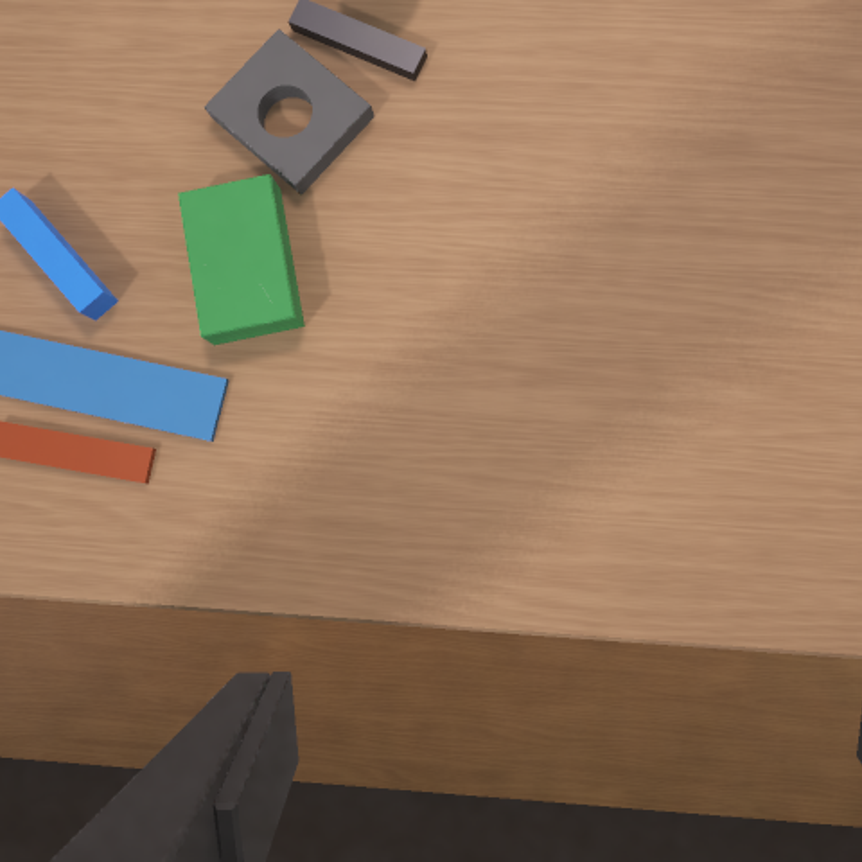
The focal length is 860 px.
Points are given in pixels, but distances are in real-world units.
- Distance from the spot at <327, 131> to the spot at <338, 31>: 6 centimeters
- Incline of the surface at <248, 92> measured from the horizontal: 0 degrees
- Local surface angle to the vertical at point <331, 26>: 89 degrees
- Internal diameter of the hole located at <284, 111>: 3 centimeters
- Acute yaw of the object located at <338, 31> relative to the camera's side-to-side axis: 25 degrees
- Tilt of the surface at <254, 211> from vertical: 90 degrees
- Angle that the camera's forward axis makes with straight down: 10 degrees
